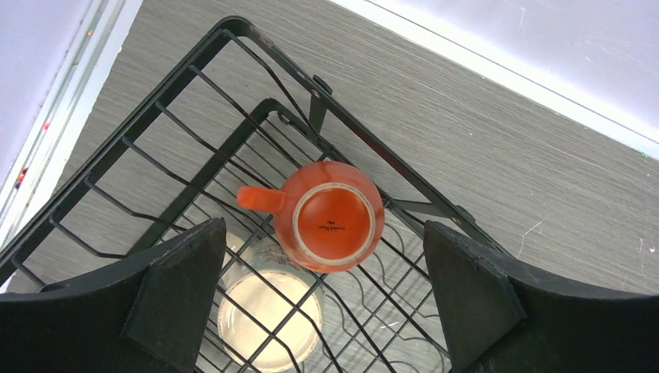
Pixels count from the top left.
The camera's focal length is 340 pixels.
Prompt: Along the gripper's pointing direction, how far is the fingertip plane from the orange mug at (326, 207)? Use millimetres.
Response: 12

